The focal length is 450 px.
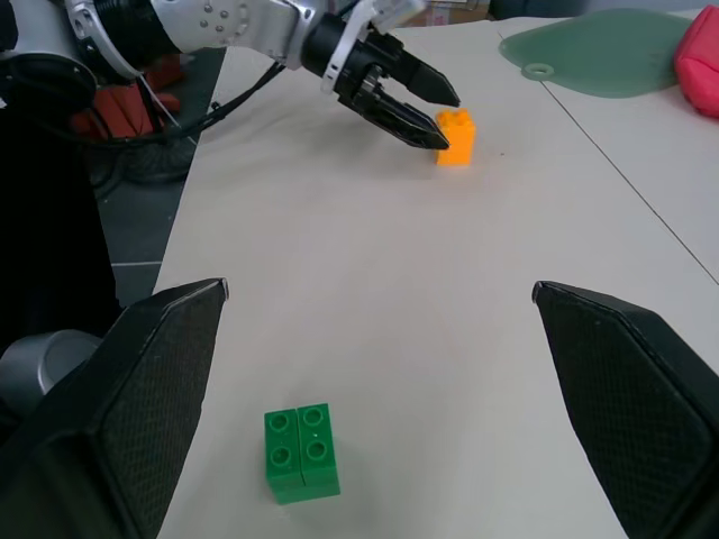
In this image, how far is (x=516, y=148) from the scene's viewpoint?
41.1 cm

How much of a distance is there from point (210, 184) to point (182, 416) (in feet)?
1.168

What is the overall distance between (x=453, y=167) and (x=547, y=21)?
1.334ft

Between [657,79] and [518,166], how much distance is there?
0.825ft

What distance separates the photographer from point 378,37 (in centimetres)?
34.3

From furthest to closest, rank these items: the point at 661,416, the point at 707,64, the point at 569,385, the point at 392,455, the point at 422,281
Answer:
the point at 707,64, the point at 422,281, the point at 392,455, the point at 569,385, the point at 661,416

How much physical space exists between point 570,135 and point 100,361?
46.1 cm

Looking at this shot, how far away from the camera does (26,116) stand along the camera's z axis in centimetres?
32.0

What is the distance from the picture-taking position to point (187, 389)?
79mm

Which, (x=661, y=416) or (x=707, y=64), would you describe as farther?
(x=707, y=64)

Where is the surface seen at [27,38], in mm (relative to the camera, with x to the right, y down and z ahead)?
(-220, -156, 296)

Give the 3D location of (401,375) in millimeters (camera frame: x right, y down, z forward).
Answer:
(28, 61, 256)

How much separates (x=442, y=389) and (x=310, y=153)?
26.5cm

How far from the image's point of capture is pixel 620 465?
0.230 ft

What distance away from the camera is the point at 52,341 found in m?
0.387

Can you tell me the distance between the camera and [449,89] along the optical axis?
0.381 m

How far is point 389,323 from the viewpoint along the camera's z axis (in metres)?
0.282

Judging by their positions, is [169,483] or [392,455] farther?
[392,455]

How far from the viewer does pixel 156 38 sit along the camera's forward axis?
323mm

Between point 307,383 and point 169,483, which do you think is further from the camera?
point 307,383

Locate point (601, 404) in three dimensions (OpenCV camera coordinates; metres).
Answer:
(0.043, 0.023, 0.075)

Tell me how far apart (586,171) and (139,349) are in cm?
41.1

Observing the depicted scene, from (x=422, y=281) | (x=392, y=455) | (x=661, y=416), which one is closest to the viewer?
(x=661, y=416)
